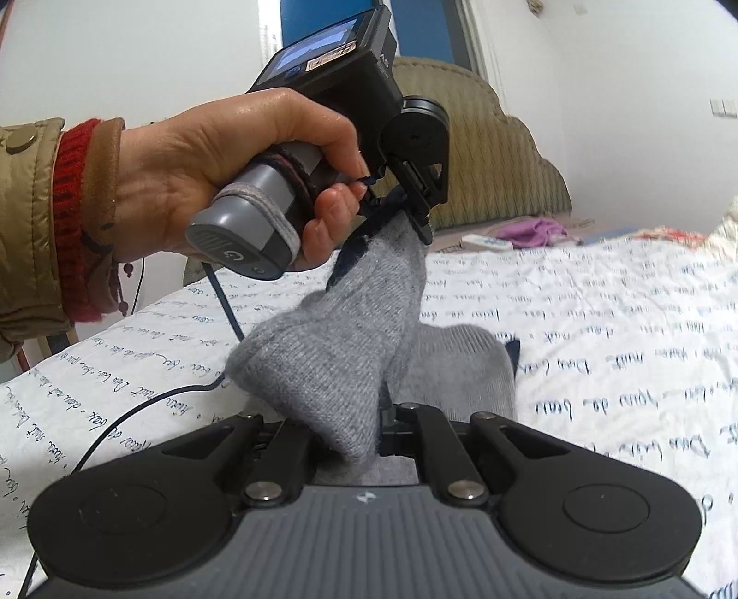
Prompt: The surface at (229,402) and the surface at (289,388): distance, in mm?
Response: Best guess: 236 millimetres.

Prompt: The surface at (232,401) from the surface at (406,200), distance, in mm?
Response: Best guess: 228 millimetres.

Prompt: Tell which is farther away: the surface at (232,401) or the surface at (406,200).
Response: Farther: the surface at (232,401)

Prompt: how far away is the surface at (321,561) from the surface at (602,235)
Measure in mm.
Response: ~1504 millimetres

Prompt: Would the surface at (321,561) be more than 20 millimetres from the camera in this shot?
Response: yes

